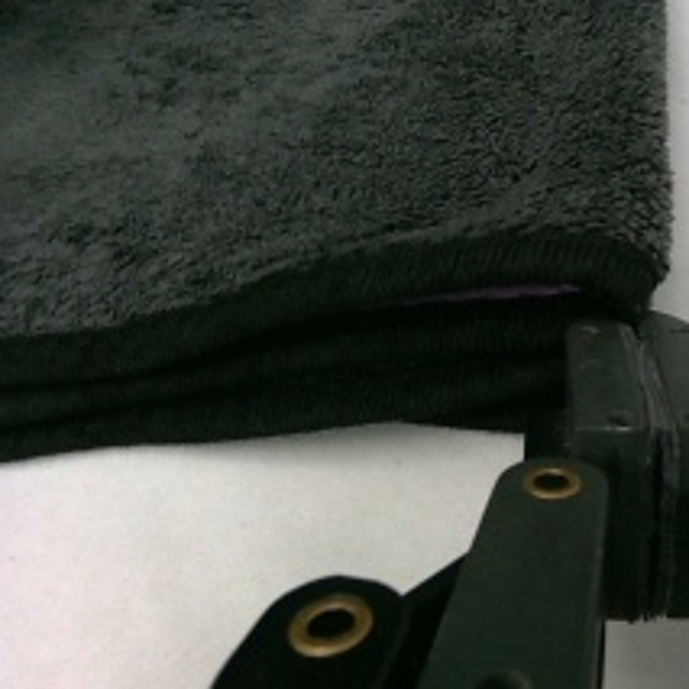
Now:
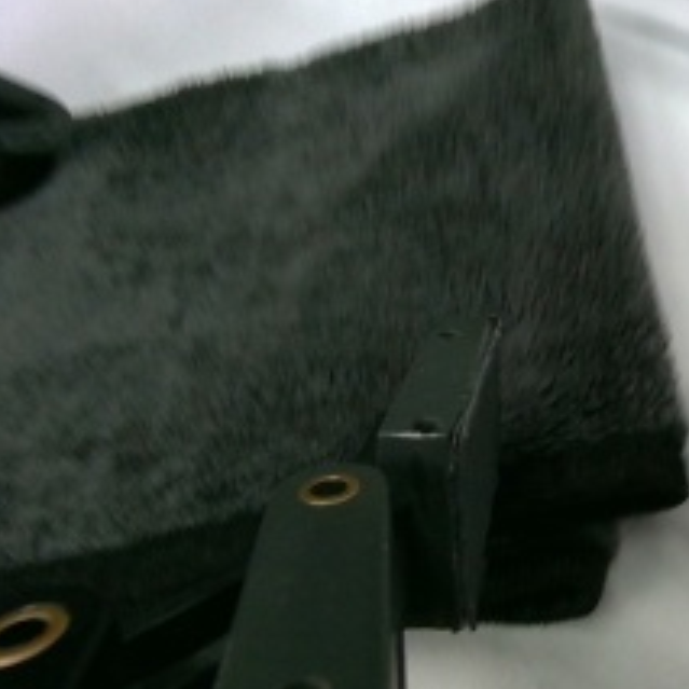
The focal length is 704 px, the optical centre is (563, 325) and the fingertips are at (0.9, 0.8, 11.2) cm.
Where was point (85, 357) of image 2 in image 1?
[103, 164]
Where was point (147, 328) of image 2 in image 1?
[165, 142]
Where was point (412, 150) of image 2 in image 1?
out of view
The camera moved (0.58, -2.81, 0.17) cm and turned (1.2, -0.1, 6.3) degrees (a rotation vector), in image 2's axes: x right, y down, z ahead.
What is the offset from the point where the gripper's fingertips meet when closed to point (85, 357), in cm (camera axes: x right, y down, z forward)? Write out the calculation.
Match in image 1: (103, 164)
Lens distortion: small
With the camera's turn undone = (103, 164) rotated by (-1.2, 0.1, -6.3) degrees = (92, 231)
Disparity in y = 231 − 357 = -126 px
Pixels from centre = 231 − 325 = -94 px
Depth = (focal length × move down − pixels from centre × move ahead) ÷ disparity = (704 × (-2.81) − (-94) × 0.17) ÷ (-126) = (-1978.24 − (-15.98)) ÷ (-126) = -1962.26 ÷ (-126) = 15.6 cm
Right of the camera = (x − centre x) × depth ÷ focal length = (85 − 563) × 15.6 ÷ 704 = -10.6 cm
Down from the camera = (y − centre y) × depth ÷ focal length = (357 − 325) × 15.6 ÷ 704 = 0.7 cm
From the fingertips = (right, down, depth) − fingertips = (-10.6, 0.7, 15.6) − (0.9, 0.8, 11.2) = (-11.5, -0.1, 4.4) cm
Between the fingers? no
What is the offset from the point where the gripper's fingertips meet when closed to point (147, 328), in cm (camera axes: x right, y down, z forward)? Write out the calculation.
Match in image 1: (165, 142)
Lens distortion: small
With the camera's turn undone = (165, 142) rotated by (-1.2, 0.1, -6.3) degrees = (152, 202)
Disparity in y = 202 − 328 = -126 px
Pixels from centre = 202 − 325 = -123 px
Depth = (focal length × move down − pixels from centre × move ahead) ÷ disparity = (704 × (-2.81) − (-123) × 0.17) ÷ (-126) = (-1978.24 − (-20.91)) ÷ (-126) = -1957.33 ÷ (-126) = 15.5 cm
Right of the camera = (x − centre x) × depth ÷ focal length = (147 − 563) × 15.5 ÷ 704 = -9.2 cm
Down from the camera = (y − centre y) × depth ÷ focal length = (328 − 325) × 15.5 ÷ 704 = 0.1 cm
From the fingertips = (right, down, depth) − fingertips = (-9.2, 0.1, 15.5) − (0.9, 0.8, 11.2) = (-10.1, -0.7, 4.3) cm
Between the fingers? no
